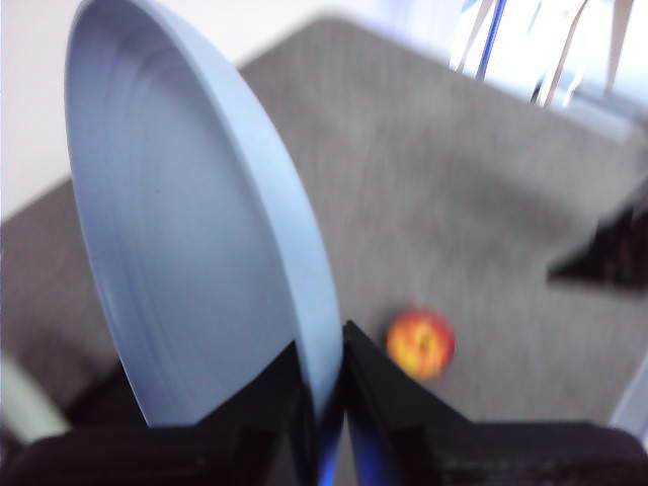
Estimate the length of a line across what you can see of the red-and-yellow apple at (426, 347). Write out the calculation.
Physical size ≈ 8.2 cm
Edges: (395, 317), (446, 366)
Size in pixels = √((446 - 395)² + (366 - 317)²) = 71 px
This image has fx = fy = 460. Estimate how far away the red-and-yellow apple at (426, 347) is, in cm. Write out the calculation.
Distance from the camera = focal length · physical size / size in pixels = 460 · 8.2 / 71 = 53.1 cm
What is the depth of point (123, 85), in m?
0.183
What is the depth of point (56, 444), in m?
0.055
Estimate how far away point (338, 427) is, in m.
0.111
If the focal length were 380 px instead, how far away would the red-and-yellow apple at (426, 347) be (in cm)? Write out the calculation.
Distance from the camera = focal length · physical size / size in pixels = 380 · 8.2 / 71 = 43.9 cm
